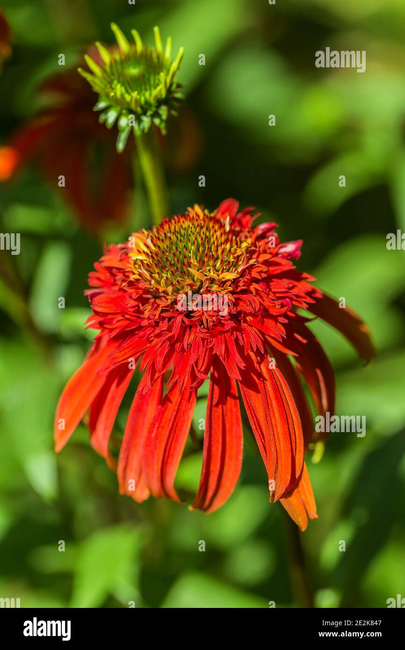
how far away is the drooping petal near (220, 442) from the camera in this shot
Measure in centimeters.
Roughly 24.3cm.
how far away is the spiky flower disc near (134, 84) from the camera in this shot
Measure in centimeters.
Roughly 27.5cm.
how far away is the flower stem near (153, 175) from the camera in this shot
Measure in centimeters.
Roughly 29.4cm.
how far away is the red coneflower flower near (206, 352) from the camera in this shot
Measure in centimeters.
Roughly 24.0cm.
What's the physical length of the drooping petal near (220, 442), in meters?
Around 0.038m, longest side.
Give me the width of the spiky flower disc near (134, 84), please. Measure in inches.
Just about 1.2in.
